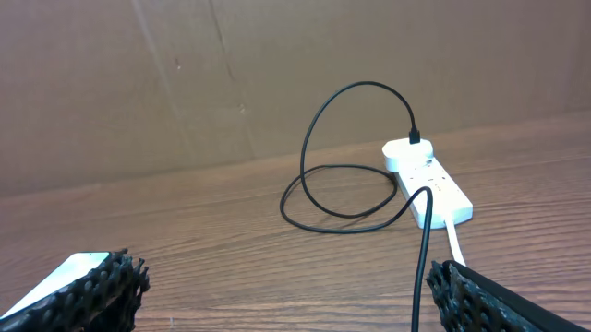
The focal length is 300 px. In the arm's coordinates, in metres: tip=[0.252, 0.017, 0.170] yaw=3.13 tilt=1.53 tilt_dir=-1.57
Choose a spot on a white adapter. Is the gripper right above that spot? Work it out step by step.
White adapter: pixel (419, 171)
Where the gripper would land: below the picture
Offset right in the picture ≈ 0.146 m
Offset up in the picture ≈ 0.305 m
Picture right, in the arm's axes = (cos(yaw), sin(yaw)) = (cos(3.13), sin(3.13)) = (-1.000, 0.012)
Picture up, in the arm's axes = (-sin(yaw), cos(yaw)) = (-0.012, -1.000)
Move = offset right × picture right + offset up × picture up = 0.146 × (-1.000, 0.012) + 0.305 × (-0.012, -1.000) = (-0.150, -0.303) m
New position = tip + move = (0.252, 0.017) + (-0.150, -0.303) = (0.102, -0.286) m
Distance to move = √((-0.150)² + (-0.303)²) = 0.338 m
Lined up (within 0.02 m)? 0.338 ≥ 0.02, so no
